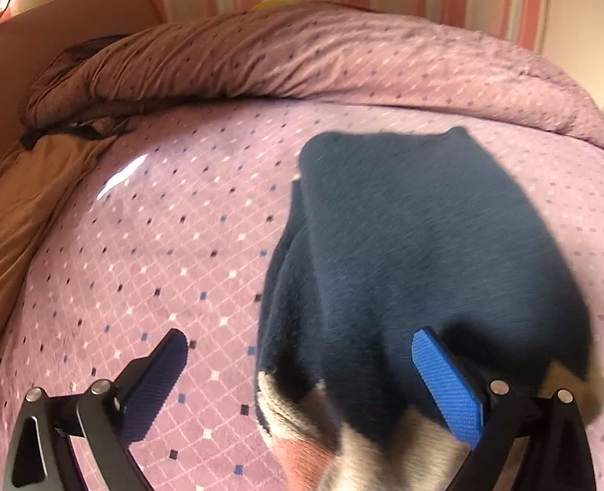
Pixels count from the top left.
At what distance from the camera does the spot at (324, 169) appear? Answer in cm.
22.2
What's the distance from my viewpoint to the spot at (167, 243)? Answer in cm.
28.4
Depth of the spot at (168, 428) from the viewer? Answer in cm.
16.1
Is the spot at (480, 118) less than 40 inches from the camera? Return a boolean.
True
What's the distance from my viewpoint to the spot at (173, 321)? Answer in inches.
8.8
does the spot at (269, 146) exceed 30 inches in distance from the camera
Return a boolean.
False
